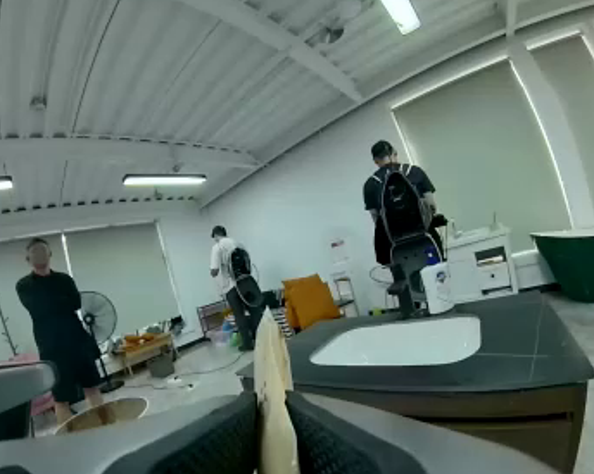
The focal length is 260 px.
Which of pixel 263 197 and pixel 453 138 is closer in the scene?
pixel 453 138

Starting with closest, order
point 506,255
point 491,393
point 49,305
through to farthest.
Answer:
point 491,393
point 49,305
point 506,255

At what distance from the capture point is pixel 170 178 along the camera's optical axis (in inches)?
123.69

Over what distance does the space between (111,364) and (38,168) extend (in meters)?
2.994

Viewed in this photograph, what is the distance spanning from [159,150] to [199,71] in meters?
1.226

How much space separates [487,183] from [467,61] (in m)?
1.462

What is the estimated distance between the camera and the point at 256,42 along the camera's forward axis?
6.515 ft

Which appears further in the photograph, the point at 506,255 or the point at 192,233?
the point at 192,233

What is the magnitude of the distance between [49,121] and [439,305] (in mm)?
3173

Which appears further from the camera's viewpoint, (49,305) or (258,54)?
(258,54)

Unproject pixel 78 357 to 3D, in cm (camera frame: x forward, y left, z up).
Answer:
(147.7, 169.4, -91.8)

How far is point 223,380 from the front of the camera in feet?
8.229

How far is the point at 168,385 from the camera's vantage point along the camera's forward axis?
2.569 meters

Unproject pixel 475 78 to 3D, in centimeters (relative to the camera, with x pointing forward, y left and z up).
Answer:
(255.0, -209.4, 186.9)

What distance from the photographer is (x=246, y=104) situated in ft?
9.288

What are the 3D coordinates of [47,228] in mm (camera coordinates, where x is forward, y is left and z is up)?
(3052, 3903, 239)

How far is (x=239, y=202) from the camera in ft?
15.361

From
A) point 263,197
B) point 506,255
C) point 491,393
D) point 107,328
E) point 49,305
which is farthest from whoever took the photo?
point 263,197

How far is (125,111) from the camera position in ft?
7.005

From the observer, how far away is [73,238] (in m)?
3.404

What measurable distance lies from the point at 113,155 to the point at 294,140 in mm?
2423

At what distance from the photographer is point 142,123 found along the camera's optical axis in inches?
95.26

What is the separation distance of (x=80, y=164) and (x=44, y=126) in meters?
0.908
